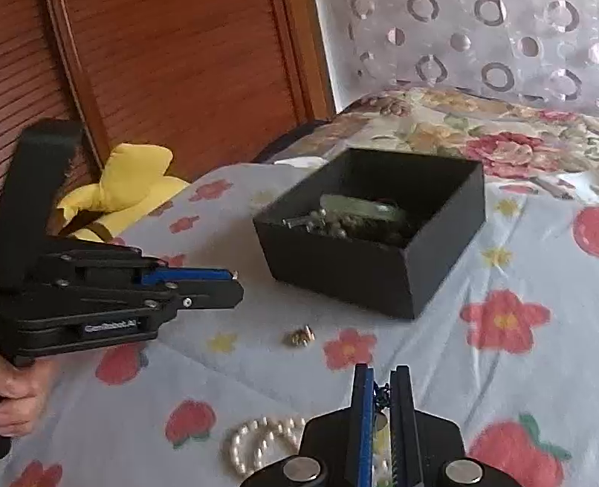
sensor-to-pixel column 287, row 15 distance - 51.6 inches.
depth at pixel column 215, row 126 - 47.3 inches.
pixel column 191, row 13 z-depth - 41.5 inches.
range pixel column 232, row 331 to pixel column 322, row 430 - 9.1 inches.
